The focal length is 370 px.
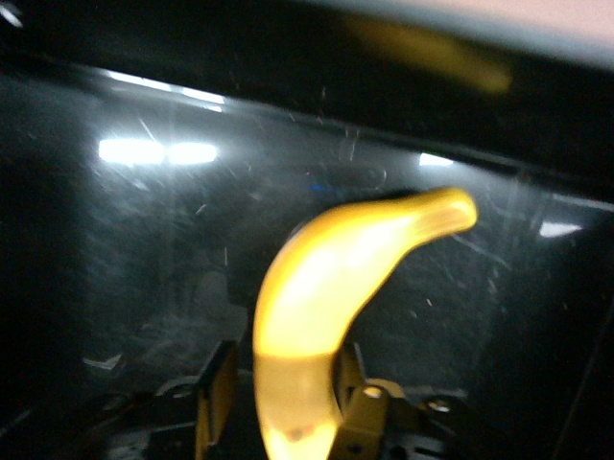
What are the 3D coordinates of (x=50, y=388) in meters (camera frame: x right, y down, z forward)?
(-0.136, 0.081, 0.193)

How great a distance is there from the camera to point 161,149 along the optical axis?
167 millimetres

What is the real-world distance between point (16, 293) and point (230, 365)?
0.123 m

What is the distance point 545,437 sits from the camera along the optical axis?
181 mm

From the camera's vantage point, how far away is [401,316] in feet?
0.572

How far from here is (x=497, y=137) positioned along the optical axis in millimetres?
157

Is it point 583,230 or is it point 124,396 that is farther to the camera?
point 583,230

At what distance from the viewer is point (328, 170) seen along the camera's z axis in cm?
16.4

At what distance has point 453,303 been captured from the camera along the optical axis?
0.172 m

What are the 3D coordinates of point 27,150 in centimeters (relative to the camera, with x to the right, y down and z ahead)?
(-13.1, -3.9, 17.1)

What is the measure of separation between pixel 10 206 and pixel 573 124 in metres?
0.257

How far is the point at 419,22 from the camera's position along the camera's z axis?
5.90 inches

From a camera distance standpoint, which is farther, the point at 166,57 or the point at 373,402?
the point at 166,57

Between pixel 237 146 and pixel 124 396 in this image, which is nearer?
pixel 124 396

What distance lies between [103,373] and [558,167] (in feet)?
0.779

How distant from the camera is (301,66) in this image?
0.155m

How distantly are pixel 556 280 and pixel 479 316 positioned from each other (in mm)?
38

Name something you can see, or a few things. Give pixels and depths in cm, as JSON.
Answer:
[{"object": "banana", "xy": [336, 267], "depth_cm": 13.8}, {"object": "glossy box floor", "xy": [144, 240], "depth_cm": 17.5}]
